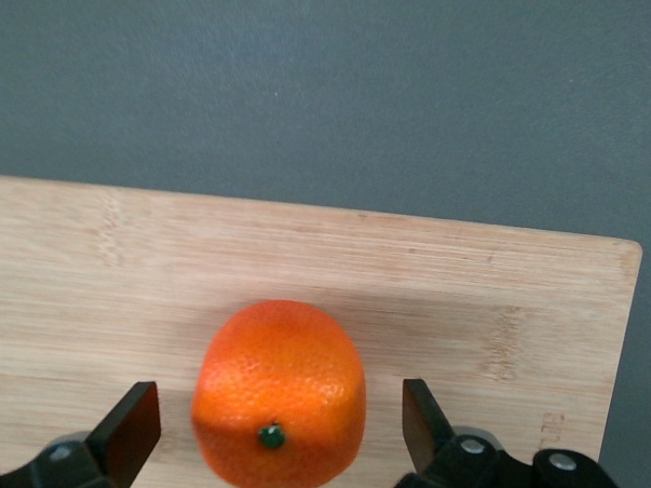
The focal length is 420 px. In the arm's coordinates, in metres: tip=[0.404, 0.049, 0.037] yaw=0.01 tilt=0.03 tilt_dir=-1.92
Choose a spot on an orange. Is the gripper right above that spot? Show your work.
Orange: pixel (277, 407)
Where the gripper would land: (282, 407)
Error right in the picture ≈ 0.001 m
Error up in the picture ≈ 0.016 m
Picture right, in the arm's axes = (cos(yaw), sin(yaw)) = (cos(0.01), sin(0.01)) = (1.000, 0.010)
Picture up, in the arm's axes = (-sin(yaw), cos(yaw)) = (-0.010, 1.000)
Move = error right * picture right + error up * picture up = 0.001 * (1.000, 0.010) + 0.016 * (-0.010, 1.000) = (0.001, 0.016) m
Target = tip + move = (0.404, 0.049) + (0.001, 0.016) = (0.405, 0.065) m
Length of the move = sqrt(0.001^2 + 0.016^2) = 0.016 m
Lined up (within 0.02 m)? 0.016 < 0.02, so yes
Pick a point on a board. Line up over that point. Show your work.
Board: pixel (97, 288)
Where the gripper would land: (282, 407)
Error right in the picture ≈ -0.085 m
Error up in the picture ≈ 0.044 m
Picture right, in the arm's axes = (cos(yaw), sin(yaw)) = (cos(0.01), sin(0.01)) = (1.000, 0.010)
Picture up, in the arm's axes = (-sin(yaw), cos(yaw)) = (-0.010, 1.000)
Move = error right * picture right + error up * picture up = -0.085 * (1.000, 0.010) + 0.044 * (-0.010, 1.000) = (-0.085, 0.043) m
Target = tip + move = (0.404, 0.049) + (-0.085, 0.043) = (0.319, 0.092) m
Length of the move = sqrt((-0.085)^2 + 0.043^2) = 0.095 m
Lined up to begin with (within 0.02 m)? 0.095 >= 0.02, so no
